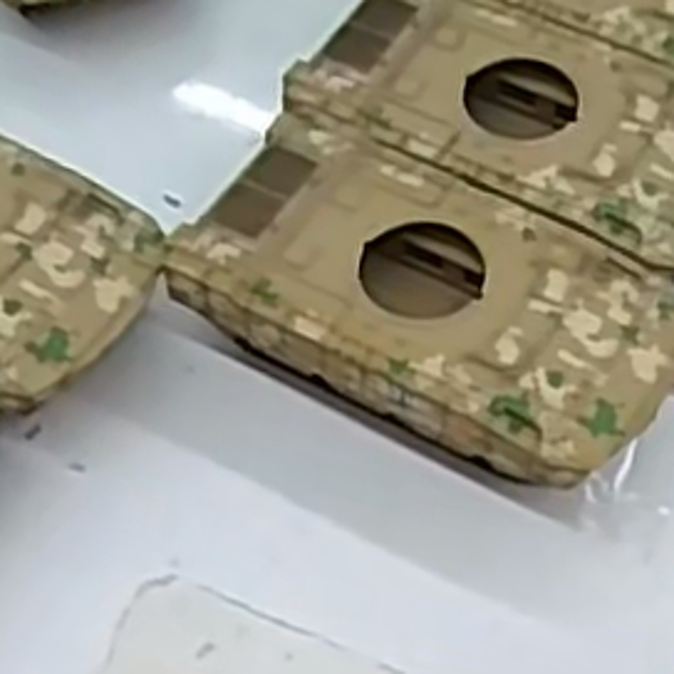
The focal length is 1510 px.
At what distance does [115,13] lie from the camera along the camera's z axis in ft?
1.258

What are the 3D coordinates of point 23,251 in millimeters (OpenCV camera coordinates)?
(-61, -16, 306)

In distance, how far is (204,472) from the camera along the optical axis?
11.88 inches

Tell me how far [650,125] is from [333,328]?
84 millimetres

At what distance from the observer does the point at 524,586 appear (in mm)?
282

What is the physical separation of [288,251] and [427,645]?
82mm

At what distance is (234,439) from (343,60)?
0.087 m

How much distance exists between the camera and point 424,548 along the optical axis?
0.945 ft

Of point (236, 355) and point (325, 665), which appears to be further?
point (236, 355)

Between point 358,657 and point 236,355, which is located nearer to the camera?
point 358,657

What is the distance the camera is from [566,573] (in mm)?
284

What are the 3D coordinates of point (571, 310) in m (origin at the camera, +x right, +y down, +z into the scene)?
(0.045, -0.005, 0.290)

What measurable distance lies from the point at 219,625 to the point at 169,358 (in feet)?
0.207

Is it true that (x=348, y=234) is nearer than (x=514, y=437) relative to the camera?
No

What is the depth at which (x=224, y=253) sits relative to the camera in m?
0.300

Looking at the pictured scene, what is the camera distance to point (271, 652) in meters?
0.275

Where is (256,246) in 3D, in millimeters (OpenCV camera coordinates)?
(-16, -18, 302)

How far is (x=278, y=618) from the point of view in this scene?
280mm

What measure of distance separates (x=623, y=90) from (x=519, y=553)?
105 mm

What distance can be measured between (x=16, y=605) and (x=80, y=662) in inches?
0.70

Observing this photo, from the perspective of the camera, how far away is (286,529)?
29.3 centimetres
